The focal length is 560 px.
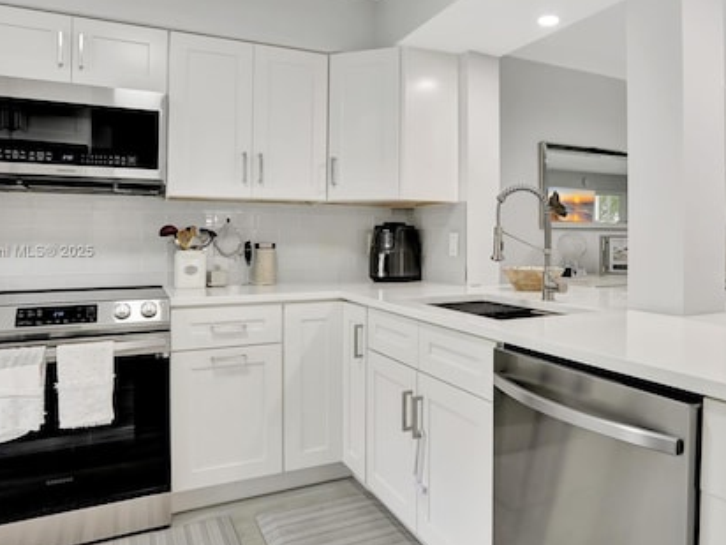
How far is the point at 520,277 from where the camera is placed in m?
2.34

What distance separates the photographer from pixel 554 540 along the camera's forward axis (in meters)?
1.34

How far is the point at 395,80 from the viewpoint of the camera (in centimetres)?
286

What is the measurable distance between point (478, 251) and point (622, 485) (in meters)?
1.91

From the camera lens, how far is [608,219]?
13.1 feet

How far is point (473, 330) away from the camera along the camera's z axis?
161 cm

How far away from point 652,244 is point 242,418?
181 centimetres

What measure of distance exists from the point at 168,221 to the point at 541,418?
2.24 meters

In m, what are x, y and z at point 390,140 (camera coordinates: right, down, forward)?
(0.15, -0.68, 2.87)

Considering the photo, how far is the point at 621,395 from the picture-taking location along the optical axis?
3.70ft

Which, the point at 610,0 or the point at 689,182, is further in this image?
the point at 610,0

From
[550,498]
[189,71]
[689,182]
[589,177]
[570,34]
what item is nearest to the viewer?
[550,498]

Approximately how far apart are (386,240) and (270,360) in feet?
3.12

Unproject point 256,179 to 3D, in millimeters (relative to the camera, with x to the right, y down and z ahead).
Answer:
(-517, -467, 2851)

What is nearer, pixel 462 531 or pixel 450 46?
pixel 462 531

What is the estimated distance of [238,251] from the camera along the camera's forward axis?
310cm

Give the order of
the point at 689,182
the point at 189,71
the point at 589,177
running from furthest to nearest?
the point at 589,177 → the point at 189,71 → the point at 689,182

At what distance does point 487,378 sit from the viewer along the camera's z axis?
1574 mm

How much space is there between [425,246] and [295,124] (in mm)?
1005

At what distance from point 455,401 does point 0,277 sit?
7.12 feet

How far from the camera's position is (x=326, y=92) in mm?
2968

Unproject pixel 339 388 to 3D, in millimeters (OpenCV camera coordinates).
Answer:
(-100, 541, 2672)
